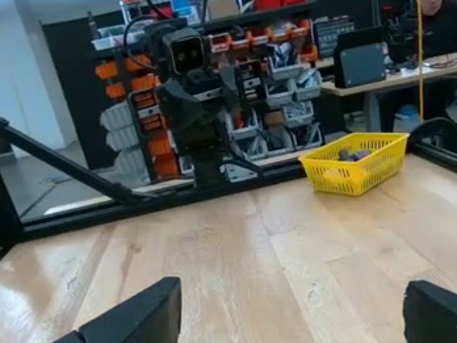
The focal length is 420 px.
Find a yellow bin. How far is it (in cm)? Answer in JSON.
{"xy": [338, 178], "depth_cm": 62.6}
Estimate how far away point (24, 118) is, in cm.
470.8
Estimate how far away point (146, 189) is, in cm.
76.7
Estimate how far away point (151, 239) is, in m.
0.597
